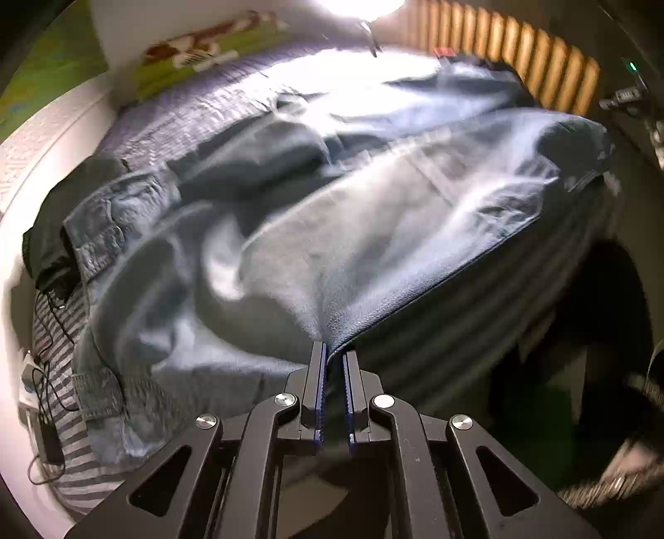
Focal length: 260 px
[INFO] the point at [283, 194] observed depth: 26 centimetres.
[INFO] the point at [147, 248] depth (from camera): 20 centimetres.
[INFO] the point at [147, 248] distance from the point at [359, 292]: 21 centimetres.
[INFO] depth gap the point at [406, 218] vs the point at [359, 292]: 3 centimetres.
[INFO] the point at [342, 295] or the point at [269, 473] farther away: The point at [342, 295].
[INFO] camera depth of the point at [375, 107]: 39 centimetres.
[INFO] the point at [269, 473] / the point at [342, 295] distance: 11 centimetres.
